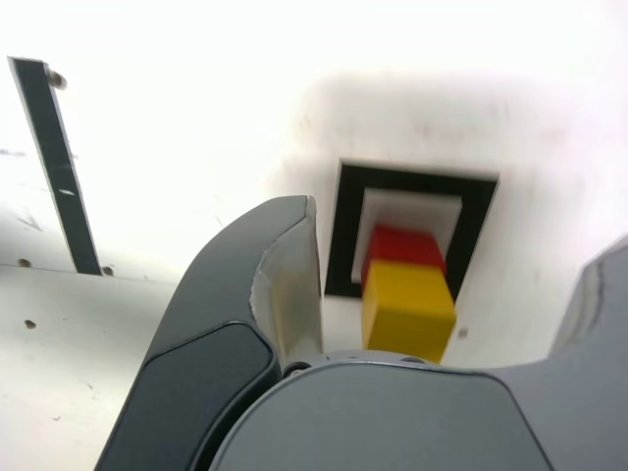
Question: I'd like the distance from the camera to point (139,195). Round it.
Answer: 10in.

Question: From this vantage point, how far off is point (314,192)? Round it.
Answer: 10in.

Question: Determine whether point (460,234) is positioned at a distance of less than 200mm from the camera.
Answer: Nope.

